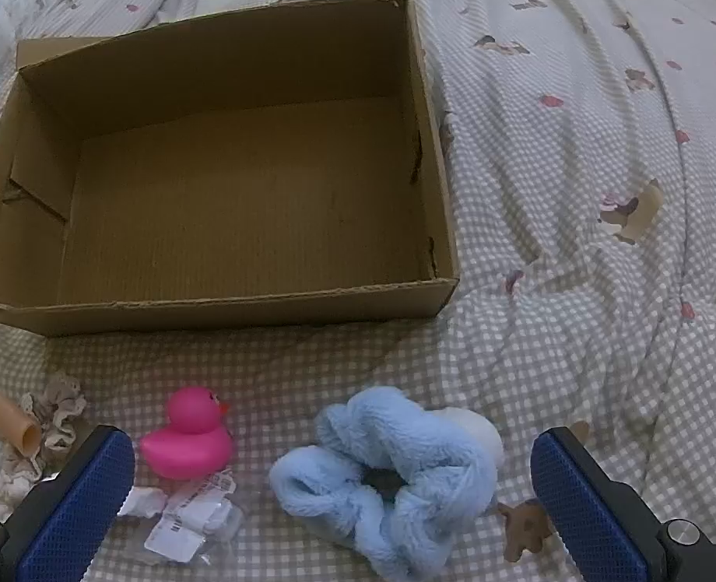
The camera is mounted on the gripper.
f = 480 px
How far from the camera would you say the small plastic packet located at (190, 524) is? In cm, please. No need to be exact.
~20 centimetres.
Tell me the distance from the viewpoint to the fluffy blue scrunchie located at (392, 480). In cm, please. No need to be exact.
~20 centimetres.
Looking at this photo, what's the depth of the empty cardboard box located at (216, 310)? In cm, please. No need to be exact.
~22 centimetres.
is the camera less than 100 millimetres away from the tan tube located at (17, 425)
No.
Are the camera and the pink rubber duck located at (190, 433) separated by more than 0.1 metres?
Yes.
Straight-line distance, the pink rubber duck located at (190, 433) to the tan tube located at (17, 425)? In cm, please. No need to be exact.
~11 centimetres.
